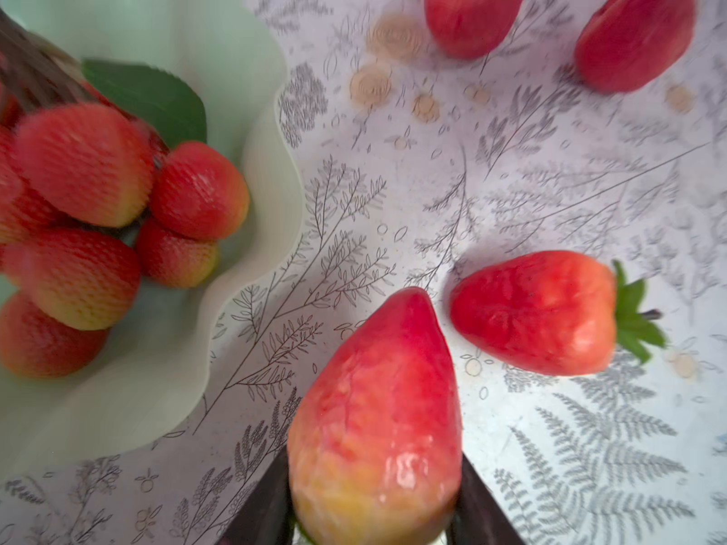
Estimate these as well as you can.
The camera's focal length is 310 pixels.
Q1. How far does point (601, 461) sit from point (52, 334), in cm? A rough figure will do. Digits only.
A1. 27

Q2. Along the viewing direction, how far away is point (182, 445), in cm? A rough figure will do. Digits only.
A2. 16

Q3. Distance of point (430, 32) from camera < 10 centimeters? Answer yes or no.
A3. no

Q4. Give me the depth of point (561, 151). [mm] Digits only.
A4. 195

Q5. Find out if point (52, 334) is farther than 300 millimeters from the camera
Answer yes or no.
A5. no

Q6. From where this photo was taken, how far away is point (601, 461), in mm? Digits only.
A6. 154

